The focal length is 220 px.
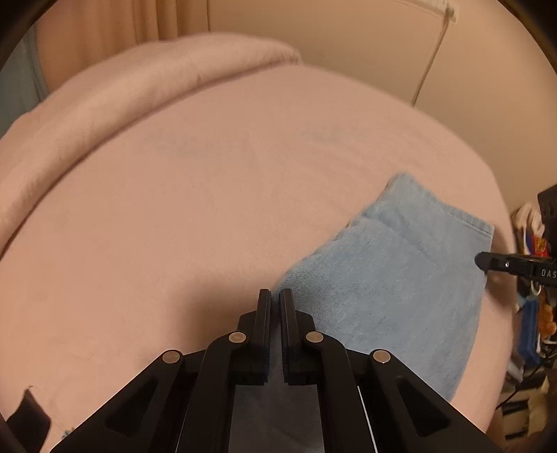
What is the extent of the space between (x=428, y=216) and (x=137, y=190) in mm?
316

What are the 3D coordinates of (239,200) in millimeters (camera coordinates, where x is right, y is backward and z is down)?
(-36, -202, -25)

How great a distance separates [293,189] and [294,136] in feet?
0.296

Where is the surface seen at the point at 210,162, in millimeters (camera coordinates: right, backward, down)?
(-75, -226, -72)

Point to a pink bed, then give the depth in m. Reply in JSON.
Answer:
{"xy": [208, 195], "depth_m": 0.203}

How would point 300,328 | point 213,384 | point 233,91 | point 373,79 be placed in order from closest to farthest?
1. point 213,384
2. point 300,328
3. point 233,91
4. point 373,79

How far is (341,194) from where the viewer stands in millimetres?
212

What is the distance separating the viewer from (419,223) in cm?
17.8

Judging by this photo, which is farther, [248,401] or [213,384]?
[248,401]

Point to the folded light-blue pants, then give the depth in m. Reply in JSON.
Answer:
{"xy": [384, 280], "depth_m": 0.142}

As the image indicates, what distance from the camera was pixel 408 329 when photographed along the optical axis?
126mm

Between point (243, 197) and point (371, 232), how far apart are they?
12.0 cm

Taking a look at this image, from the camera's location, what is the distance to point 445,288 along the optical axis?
5.69 inches

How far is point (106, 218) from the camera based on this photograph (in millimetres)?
183

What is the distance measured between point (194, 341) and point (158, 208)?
0.133 metres

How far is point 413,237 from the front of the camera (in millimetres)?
166

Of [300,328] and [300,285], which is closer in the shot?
[300,328]

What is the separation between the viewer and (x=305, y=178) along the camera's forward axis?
8.70 inches

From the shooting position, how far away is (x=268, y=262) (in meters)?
0.172
